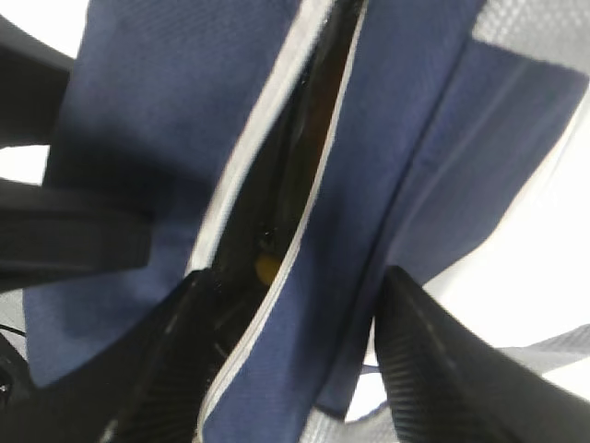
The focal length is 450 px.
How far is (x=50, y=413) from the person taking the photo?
6.2 cm

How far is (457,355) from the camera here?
0.078 meters

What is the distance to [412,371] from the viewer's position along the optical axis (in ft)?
0.296

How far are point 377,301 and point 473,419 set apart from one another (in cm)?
5.3

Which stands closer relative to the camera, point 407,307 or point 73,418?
point 73,418

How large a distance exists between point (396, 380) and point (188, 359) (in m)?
0.046

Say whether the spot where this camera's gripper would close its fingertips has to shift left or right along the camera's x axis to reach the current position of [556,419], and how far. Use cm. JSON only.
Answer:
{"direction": "right", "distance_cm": 3.5}

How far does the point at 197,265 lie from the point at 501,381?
9.6 cm

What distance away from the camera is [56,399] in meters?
0.066

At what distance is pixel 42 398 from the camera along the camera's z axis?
0.218 ft

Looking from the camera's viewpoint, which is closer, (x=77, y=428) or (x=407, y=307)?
(x=77, y=428)

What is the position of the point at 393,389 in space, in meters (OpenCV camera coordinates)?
(0.022, 0.042, 0.105)

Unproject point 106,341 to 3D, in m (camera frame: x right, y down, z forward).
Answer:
(-0.065, 0.047, 0.155)

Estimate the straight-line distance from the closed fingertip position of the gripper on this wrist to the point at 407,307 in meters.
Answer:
0.035

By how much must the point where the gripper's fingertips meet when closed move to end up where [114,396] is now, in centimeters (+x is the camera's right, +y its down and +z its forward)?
(-2.6, 0.3, -5.4)

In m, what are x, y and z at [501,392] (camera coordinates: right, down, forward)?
(0.030, 0.028, 0.067)

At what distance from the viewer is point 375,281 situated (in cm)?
12.0

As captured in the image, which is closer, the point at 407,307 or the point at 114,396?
the point at 114,396

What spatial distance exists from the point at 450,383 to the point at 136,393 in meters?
0.048

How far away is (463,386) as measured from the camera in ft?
0.227

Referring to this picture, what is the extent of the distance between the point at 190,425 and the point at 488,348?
0.211 ft

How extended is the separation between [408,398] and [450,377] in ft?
0.079

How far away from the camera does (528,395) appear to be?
2.60 inches

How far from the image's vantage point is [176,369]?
88 millimetres
